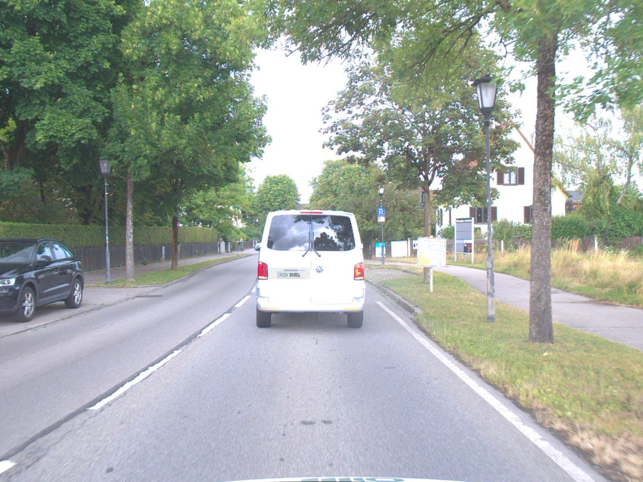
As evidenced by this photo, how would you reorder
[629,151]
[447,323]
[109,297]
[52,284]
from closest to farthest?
[447,323] < [52,284] < [109,297] < [629,151]

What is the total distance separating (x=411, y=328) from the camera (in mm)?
11236

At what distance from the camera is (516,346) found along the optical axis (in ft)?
28.3

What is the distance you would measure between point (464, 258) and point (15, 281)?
25.5 meters

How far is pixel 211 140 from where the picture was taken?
2254cm

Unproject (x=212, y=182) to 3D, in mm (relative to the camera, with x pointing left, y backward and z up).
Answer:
(5187, -30897, 2666)

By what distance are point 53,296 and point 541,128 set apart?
1043 cm

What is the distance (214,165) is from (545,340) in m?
19.2

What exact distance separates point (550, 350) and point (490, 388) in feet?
5.91

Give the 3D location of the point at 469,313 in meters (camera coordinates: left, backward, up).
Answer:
(-2.90, -12.72, -1.35)

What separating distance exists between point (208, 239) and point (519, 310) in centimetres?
4619

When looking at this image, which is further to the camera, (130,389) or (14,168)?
(14,168)

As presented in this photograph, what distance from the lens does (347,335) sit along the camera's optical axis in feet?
34.0

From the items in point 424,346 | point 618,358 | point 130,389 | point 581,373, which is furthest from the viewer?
point 424,346

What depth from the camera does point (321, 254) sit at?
10.3m

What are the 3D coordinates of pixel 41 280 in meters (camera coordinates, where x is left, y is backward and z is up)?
(5.76, -13.31, -0.78)

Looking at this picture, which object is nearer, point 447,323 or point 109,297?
point 447,323

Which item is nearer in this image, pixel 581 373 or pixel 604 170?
pixel 581 373

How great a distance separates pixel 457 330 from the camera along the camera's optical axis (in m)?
10.3

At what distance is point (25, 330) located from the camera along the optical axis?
11466 mm

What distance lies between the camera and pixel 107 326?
39.3ft

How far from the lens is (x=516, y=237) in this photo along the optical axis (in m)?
41.3

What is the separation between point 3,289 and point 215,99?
41.5 ft
